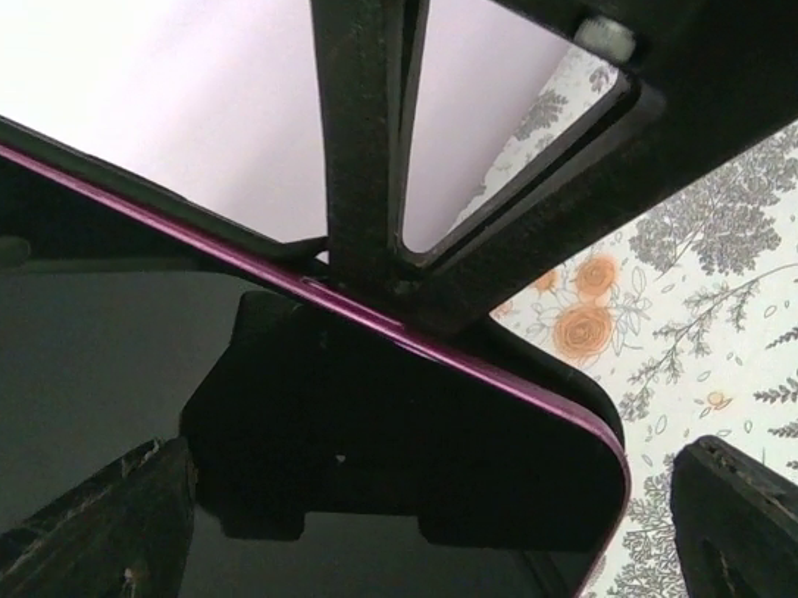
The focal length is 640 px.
Relative to the gripper's current aim, how far over and up or down is the bare phone located at x=46, y=319? Use a full sentence.
Answer: Along its own axes, the gripper should go toward the bare phone located at x=46, y=319 by 6.0 centimeters left and 1.9 centimeters up.
Given the gripper's current pointing direction, how far ahead of the fingertips is the bare phone located at x=46, y=319? Use a full sentence.
Answer: Projected onto the approach axis, the distance from the fingertips to the bare phone located at x=46, y=319 comes to 1.2 centimeters.
